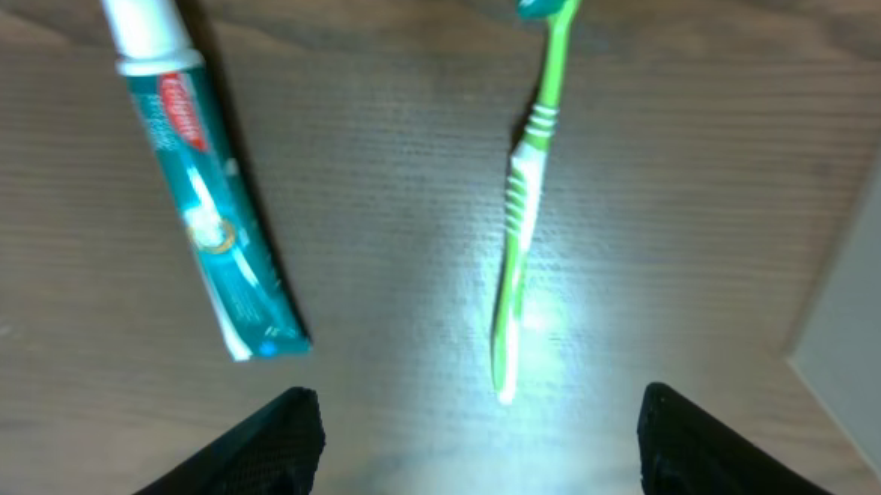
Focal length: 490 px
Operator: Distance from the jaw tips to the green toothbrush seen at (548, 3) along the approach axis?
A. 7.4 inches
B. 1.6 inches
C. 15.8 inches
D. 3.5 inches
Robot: D
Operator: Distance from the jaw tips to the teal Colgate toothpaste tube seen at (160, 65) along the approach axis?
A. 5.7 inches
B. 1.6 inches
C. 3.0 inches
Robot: C
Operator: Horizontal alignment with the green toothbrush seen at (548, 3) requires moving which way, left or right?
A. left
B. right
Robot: B
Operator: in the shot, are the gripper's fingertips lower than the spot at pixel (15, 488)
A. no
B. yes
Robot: A
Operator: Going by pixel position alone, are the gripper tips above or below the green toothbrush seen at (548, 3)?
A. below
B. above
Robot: A
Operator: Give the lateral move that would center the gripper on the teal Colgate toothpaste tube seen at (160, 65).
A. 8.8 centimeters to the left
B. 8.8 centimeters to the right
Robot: A
